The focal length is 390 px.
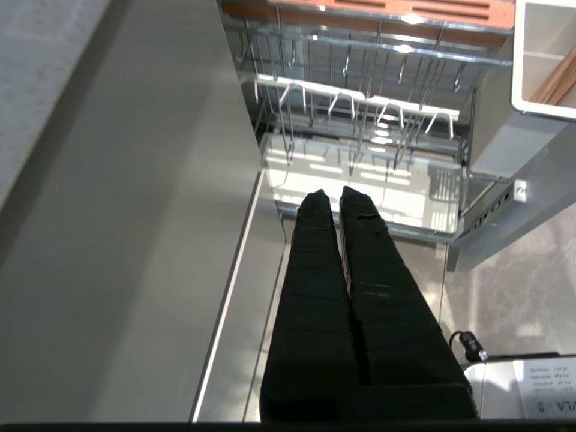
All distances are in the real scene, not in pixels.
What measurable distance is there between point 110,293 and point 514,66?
0.423 meters

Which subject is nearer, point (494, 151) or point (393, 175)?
point (494, 151)

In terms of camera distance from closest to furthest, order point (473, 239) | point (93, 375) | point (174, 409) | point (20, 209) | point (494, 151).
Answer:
1. point (20, 209)
2. point (93, 375)
3. point (174, 409)
4. point (494, 151)
5. point (473, 239)

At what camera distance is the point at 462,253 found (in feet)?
2.570

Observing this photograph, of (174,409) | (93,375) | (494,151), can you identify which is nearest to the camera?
(93,375)

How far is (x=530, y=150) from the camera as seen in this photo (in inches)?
17.75

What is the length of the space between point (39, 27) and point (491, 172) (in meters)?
0.521

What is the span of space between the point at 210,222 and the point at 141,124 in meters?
0.153

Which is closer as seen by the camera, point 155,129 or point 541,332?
point 155,129

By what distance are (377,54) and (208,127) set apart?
29.7cm

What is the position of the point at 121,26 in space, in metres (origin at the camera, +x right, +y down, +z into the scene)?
(-0.085, -0.097, 0.202)

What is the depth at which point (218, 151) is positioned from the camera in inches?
14.42

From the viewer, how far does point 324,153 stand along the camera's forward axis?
819mm

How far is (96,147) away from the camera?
0.195m

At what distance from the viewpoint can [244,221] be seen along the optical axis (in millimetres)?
482

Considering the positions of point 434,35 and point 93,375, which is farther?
point 434,35

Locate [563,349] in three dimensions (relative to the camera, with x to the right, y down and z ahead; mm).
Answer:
(598, 290, 824)

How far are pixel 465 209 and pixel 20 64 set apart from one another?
716 millimetres

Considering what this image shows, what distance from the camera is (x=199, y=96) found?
0.309 meters

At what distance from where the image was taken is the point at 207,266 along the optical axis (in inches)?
14.69

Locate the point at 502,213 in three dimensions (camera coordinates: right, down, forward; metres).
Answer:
(0.329, -0.004, 0.593)

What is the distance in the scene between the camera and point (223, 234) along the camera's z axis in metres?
0.411

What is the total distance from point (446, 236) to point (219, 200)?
525mm
